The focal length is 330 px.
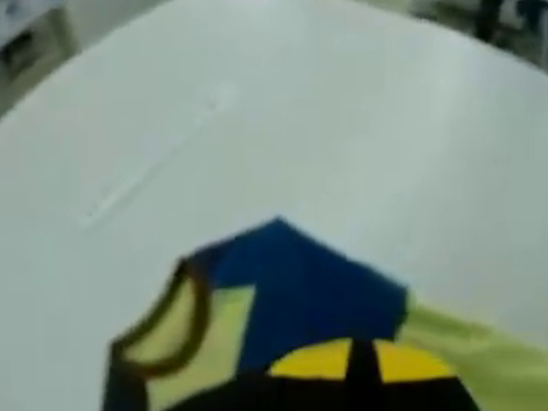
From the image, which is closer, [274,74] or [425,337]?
[425,337]

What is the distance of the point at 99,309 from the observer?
0.325m

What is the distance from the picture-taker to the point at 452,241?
0.310m

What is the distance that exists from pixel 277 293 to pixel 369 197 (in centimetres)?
14.6

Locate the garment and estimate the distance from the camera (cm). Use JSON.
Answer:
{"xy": [299, 307], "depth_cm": 29.3}

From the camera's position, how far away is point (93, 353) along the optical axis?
297mm

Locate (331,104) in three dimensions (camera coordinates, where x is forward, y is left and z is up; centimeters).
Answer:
(45.5, -7.7, 14.3)

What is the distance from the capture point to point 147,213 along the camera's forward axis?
389mm

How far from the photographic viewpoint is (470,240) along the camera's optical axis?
1.007ft

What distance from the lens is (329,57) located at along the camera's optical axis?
1.737 ft

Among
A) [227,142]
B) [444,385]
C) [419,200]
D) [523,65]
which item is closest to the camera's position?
[444,385]

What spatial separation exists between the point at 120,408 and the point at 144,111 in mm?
428

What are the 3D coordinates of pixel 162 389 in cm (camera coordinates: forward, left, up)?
(26.6, 11.3, -16.5)

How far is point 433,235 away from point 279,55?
0.409 metres

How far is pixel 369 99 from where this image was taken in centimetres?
45.1

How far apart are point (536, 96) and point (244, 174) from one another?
50.1 cm

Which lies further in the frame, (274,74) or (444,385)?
(274,74)

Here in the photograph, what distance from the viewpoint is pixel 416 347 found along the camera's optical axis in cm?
25.1
